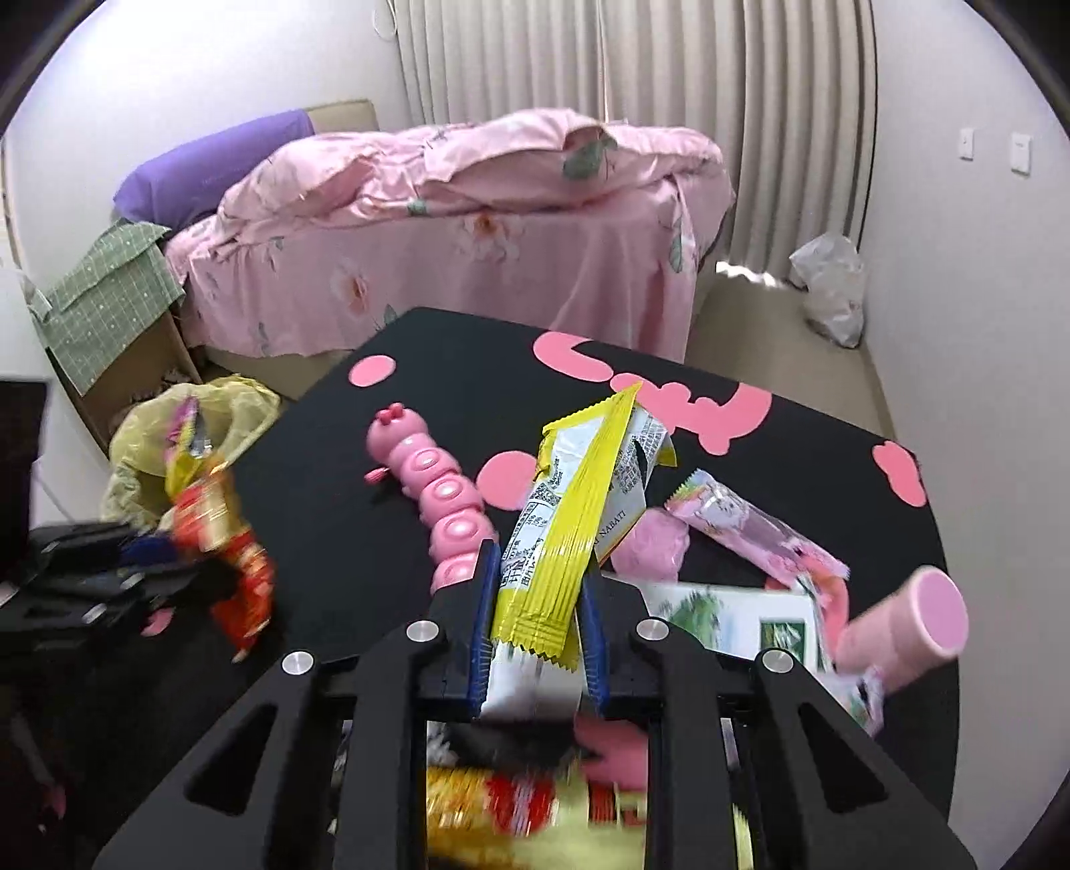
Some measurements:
Suppose you stand behind the camera facing the same way. Which shoulder, left or right, is the pink wrapper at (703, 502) farther from?
left

When the yellow trash bag at (239, 406) is dragged toward the photo's centre, which side of it trails, left or right?
left

Starting from the centre of the picture, which direction leads toward the pink wrapper, left or right?
right

